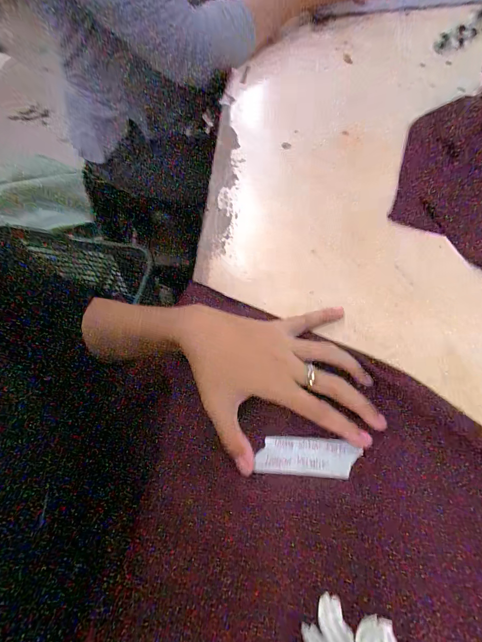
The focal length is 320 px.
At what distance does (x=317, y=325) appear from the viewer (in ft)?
0.918

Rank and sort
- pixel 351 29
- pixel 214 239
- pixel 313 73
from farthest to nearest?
pixel 313 73 → pixel 351 29 → pixel 214 239

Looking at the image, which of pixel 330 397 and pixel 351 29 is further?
pixel 351 29

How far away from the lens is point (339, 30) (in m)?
0.479

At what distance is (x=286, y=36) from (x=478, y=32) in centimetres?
28.0

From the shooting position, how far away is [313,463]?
0.233 meters

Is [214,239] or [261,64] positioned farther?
[261,64]

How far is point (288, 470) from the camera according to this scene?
23.3 cm

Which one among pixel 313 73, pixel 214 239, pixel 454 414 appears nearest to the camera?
pixel 454 414

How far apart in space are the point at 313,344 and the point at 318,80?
0.590 metres

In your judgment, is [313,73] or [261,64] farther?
[313,73]

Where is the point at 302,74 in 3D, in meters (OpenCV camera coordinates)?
(0.114, -0.453, 0.585)

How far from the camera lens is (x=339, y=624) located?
18.8 cm

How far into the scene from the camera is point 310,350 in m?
0.252

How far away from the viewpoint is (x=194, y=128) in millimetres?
523

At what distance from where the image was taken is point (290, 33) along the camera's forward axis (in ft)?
1.574

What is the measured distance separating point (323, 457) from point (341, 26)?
0.599m

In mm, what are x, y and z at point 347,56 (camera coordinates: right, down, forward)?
(168, -417, 502)

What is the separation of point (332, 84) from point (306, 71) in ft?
0.274

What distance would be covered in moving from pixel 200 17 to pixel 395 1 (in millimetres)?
345

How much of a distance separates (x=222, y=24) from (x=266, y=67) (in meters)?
0.084

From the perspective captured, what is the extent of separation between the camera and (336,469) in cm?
22.9

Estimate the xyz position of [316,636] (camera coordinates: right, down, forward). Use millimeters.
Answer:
(45, 188, 187)
